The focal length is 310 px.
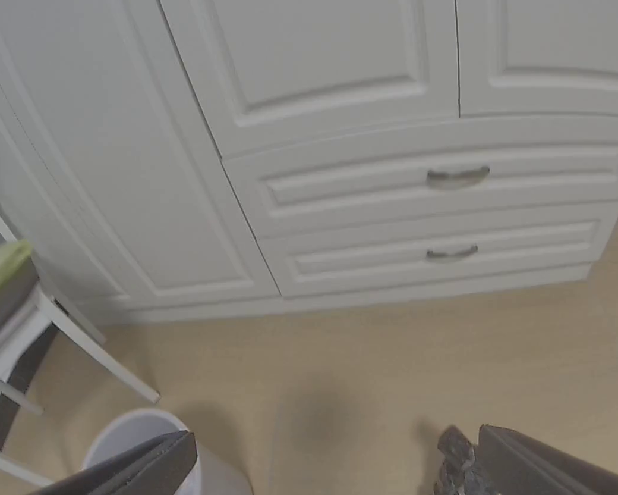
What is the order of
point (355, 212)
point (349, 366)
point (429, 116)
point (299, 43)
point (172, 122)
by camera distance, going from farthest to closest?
point (349, 366)
point (355, 212)
point (172, 122)
point (429, 116)
point (299, 43)

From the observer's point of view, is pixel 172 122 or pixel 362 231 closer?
pixel 172 122

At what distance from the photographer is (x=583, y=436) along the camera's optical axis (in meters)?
0.375

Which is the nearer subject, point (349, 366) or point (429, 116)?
point (429, 116)

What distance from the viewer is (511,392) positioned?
1.616 feet

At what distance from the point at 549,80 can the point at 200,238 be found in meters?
0.707

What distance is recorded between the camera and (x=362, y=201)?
55.0cm

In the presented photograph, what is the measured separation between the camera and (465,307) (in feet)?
2.226

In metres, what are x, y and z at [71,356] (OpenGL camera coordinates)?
(-0.851, -0.358, -0.889)

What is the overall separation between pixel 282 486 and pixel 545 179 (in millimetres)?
758

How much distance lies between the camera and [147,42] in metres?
0.396

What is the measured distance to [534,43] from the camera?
339mm

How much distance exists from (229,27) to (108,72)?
8.66 inches

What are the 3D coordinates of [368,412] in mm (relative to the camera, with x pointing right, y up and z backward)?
(117, -326, -552)

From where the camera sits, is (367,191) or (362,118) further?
(367,191)

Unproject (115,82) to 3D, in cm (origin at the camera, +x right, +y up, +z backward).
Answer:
(-32.1, 27.7, -43.6)

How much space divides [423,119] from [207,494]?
0.621 meters

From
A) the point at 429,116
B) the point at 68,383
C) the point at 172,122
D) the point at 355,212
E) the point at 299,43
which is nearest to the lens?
the point at 299,43

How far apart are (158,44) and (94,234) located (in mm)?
476

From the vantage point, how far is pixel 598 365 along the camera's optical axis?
463 millimetres

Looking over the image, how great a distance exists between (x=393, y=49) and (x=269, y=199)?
1.060ft

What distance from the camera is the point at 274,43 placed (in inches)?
15.63

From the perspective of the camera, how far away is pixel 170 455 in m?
0.069
